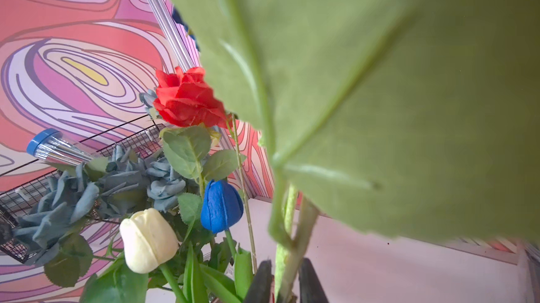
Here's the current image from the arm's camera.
Q: Is the strip of image to the left of the white tulip at (151, 244) narrower than the strip to its right?
A: yes
Q: Which side of the white tulip at (151, 244) do I nudge, left or right, so it ends up closer to the middle of the image?
A: left
Q: In OpenGL-style texture coordinates with v = 0 at the bottom of the image, which has the greater v, the red rose at (186, 103) or the white tulip at (151, 244)?
A: the red rose
Q: Which side of the frame should the arm head for if it wants to touch the red rose at (186, 103): left or right?
A: left
